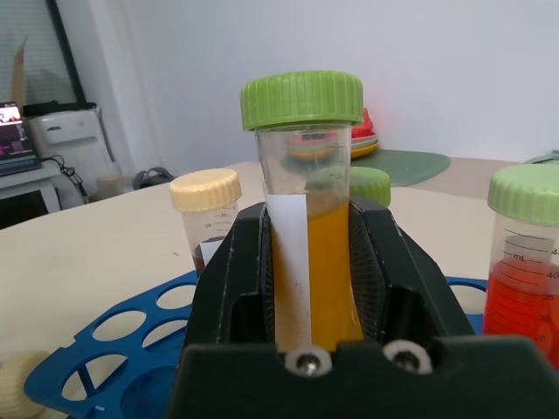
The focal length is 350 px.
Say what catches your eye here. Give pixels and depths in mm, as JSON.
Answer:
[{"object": "yellow tube", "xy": [307, 261], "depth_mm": 88}]

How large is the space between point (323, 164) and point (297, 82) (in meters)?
0.02

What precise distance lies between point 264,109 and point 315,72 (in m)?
0.01

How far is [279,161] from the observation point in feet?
0.28

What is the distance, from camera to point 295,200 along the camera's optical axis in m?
0.09

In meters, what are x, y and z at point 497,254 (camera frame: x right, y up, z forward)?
(0.083, -0.017, 0.128)

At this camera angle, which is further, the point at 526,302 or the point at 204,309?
the point at 526,302

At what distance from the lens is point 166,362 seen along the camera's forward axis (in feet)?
0.47

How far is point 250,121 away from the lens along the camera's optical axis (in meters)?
0.08

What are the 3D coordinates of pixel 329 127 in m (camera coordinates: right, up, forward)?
(0.013, 0.019, 0.083)

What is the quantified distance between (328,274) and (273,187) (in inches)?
1.05

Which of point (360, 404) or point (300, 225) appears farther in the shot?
point (300, 225)

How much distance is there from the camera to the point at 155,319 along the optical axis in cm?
17.8

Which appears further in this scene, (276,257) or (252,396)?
(276,257)

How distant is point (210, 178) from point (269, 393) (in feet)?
0.40

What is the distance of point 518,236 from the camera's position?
118mm

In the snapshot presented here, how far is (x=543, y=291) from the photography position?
121mm

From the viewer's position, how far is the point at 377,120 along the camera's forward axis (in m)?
0.67
